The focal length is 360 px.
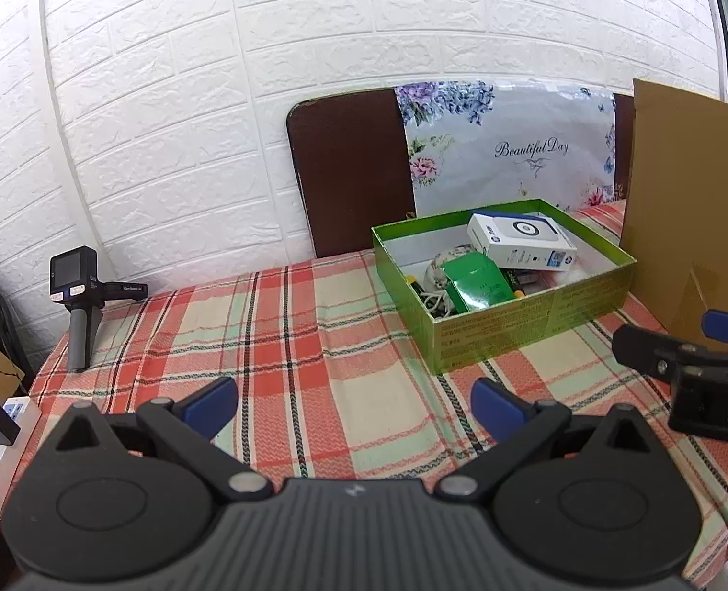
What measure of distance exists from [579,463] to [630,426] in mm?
28

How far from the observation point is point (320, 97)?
18.03 inches

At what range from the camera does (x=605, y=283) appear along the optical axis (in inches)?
13.05

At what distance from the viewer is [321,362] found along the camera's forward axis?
0.372 m

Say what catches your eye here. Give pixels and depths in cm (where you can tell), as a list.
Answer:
- grip (77, 299): 40.2 cm
- tall brown cardboard sheet (683, 204)
- green packet (477, 280): 34.1 cm
- power strip (7, 460)
- green open box (535, 318): 32.6 cm

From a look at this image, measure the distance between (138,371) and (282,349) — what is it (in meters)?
0.190

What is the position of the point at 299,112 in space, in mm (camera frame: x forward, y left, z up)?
(463, 92, 265)

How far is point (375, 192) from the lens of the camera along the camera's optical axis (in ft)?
1.769

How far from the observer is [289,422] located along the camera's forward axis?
0.311 m

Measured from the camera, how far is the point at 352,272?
520 millimetres

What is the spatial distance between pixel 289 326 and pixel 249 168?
10.04 inches

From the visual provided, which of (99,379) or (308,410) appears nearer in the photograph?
(308,410)

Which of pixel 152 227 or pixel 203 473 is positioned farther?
pixel 152 227

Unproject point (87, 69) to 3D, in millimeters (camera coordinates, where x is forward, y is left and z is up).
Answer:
(344, 426, 355)

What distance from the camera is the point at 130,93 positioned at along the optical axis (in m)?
0.390

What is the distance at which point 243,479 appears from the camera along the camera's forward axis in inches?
2.36

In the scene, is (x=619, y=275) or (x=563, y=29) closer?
(x=619, y=275)

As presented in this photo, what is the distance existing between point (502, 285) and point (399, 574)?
1.110 feet
